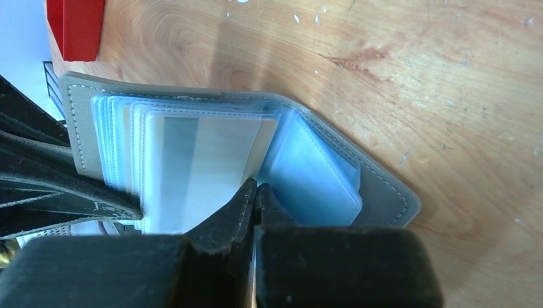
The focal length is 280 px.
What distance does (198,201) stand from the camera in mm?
140

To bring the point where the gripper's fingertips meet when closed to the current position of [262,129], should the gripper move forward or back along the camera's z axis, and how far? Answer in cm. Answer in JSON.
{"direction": "back", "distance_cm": 2.7}

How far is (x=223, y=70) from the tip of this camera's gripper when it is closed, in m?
0.071

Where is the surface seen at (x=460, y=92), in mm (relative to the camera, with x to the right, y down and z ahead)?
(59, -18, 83)

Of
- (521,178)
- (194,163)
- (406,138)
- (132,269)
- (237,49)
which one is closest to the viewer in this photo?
(132,269)

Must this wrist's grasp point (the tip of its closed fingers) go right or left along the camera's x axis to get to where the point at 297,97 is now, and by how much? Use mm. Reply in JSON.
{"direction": "right", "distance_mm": 19}

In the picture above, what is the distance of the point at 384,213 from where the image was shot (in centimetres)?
10.6

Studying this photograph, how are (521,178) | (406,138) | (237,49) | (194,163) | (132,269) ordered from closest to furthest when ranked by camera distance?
(132,269) < (521,178) < (406,138) < (194,163) < (237,49)

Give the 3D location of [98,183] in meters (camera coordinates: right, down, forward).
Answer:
(-0.080, 0.014, 0.128)

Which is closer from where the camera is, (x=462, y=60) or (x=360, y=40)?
(x=462, y=60)

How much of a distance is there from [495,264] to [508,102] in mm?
50

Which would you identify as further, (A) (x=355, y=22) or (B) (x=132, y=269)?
(A) (x=355, y=22)

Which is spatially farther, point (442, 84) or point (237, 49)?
point (237, 49)

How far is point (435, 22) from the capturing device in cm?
8.4

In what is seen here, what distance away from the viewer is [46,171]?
0.388 ft

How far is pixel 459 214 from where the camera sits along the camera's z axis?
90 mm

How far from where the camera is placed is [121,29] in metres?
0.255

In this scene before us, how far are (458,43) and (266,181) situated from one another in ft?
0.312

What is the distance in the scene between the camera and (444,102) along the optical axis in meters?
0.087

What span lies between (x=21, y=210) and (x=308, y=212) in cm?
14.8

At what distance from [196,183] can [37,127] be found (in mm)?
77

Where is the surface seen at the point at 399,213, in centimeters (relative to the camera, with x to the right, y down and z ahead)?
(4.9, 2.3, 10.2)

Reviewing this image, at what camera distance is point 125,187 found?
0.423ft

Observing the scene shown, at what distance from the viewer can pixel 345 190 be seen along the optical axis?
0.342ft

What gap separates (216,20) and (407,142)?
0.123 metres

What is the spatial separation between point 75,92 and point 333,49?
0.323 ft

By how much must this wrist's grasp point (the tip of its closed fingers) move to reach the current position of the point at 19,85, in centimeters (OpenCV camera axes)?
(-50.6, -15.6, 40.9)
